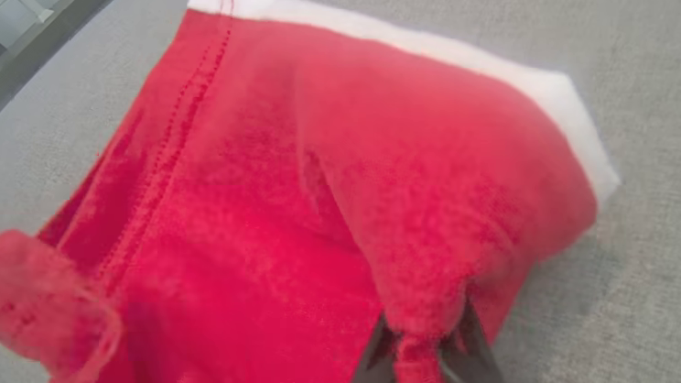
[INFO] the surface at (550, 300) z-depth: 0.105m.
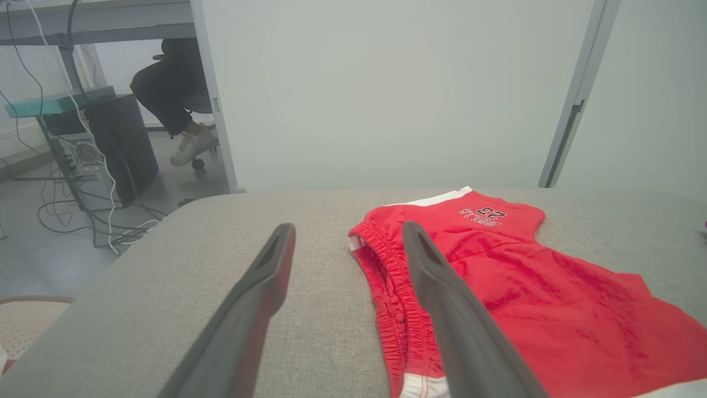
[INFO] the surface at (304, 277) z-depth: 0.307m.
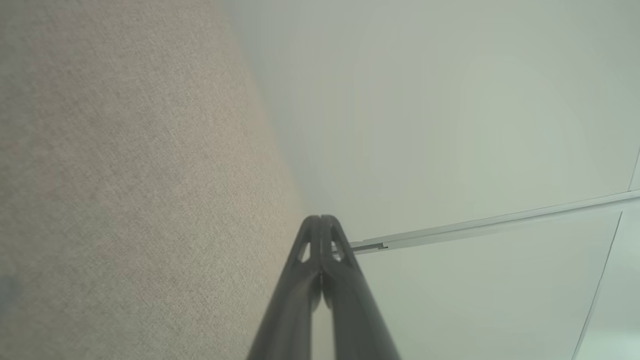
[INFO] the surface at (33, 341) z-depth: 0.120m.
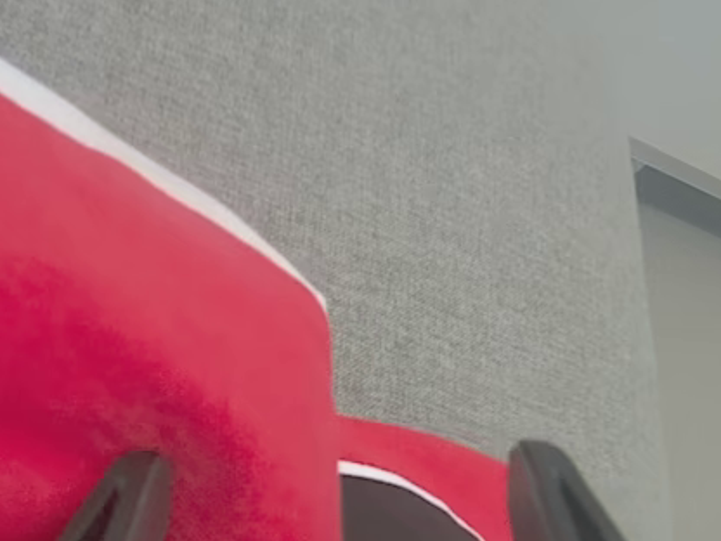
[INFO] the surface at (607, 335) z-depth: 0.250m.
